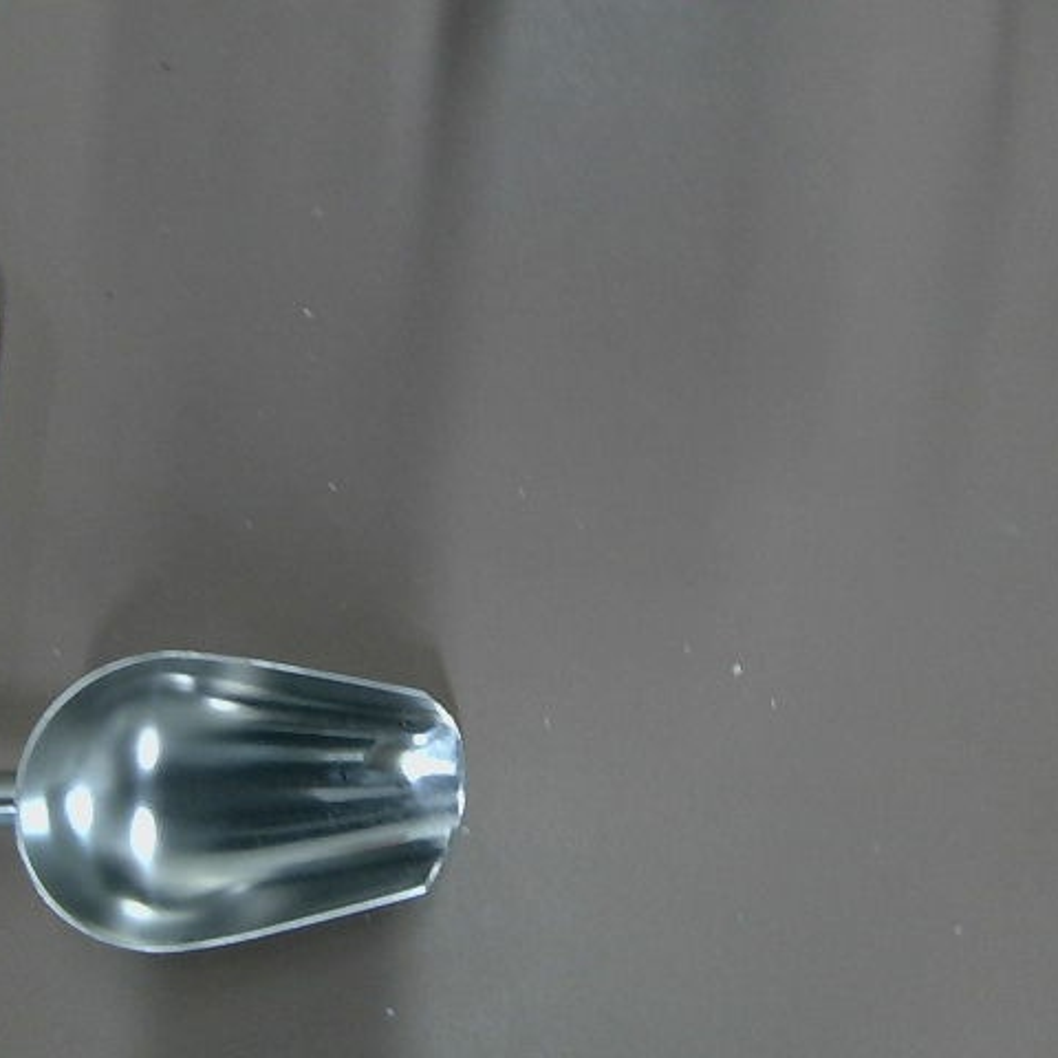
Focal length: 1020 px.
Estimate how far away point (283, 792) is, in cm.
35.2
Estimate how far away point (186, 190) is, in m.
0.376
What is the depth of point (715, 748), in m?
0.366
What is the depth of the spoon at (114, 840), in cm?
33.1
